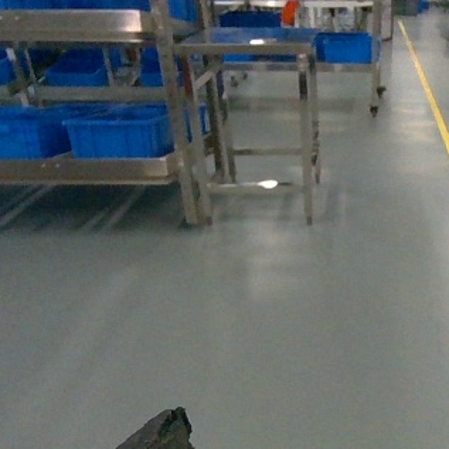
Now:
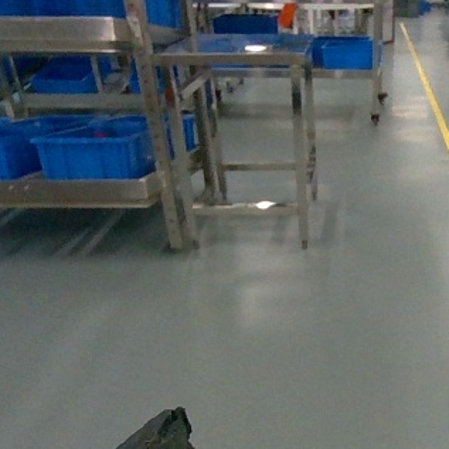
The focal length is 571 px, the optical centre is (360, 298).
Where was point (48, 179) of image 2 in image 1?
[77, 158]
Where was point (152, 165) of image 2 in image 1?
[171, 145]
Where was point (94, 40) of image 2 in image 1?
[122, 31]
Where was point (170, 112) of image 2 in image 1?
[187, 98]
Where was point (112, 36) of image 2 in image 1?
[138, 27]
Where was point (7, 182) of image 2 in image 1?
[40, 160]
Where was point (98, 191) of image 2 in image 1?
[122, 170]
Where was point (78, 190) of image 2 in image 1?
[104, 168]
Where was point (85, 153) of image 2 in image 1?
[111, 135]
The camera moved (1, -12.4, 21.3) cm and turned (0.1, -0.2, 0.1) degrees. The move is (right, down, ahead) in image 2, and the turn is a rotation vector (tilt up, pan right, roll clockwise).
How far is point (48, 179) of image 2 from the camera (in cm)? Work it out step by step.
In image 1: (77, 158)
Lens distortion: small
With the camera's turn undone = (77, 158) rotated by (-0.1, 0.2, -0.1) degrees = (79, 160)
Parallax in x = 79 - 48 = 31 px
Pixels from centre = 79 - 360 = -281 px
Depth = (focal length × move right - pixels from centre × move ahead) / parallax = (571 × 1 - (-281) × 21.3) / 31 = (571 - (-5985.3)) / 31 = 6556.3 / 31 = 211.5 cm
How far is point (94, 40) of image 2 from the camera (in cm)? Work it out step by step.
In image 1: (122, 31)
Lens distortion: small
With the camera's turn undone = (122, 31) rotated by (-0.1, 0.2, -0.1) degrees = (124, 33)
Parallax in x = 124 - 94 = 30 px
Pixels from centre = 124 - 360 = -236 px
Depth = (focal length × move right - pixels from centre × move ahead) / parallax = (571 × 1 - (-236) × 21.3) / 30 = (571 - (-5026.8)) / 30 = 5597.8 / 30 = 186.6 cm
